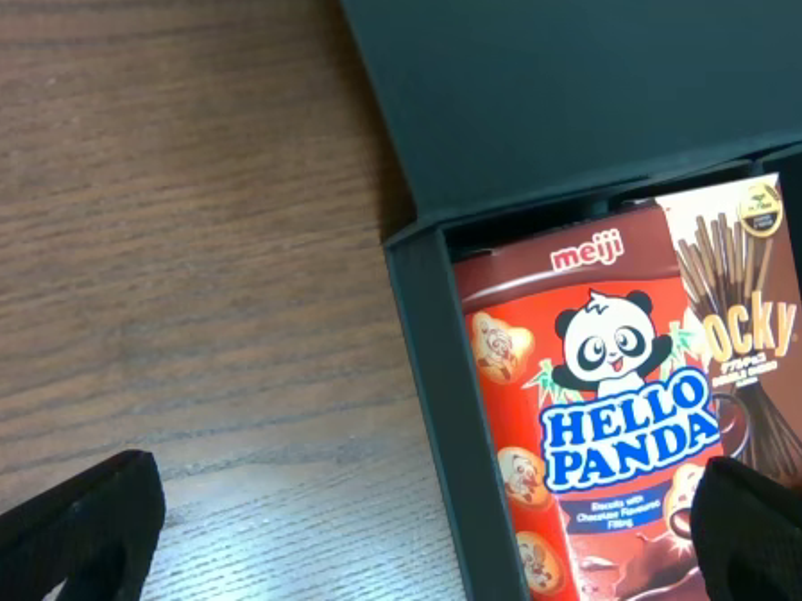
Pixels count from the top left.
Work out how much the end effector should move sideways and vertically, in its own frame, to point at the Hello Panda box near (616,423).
2.4 inches to the right, 1.8 inches down
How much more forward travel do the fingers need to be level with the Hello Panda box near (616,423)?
2.8 inches
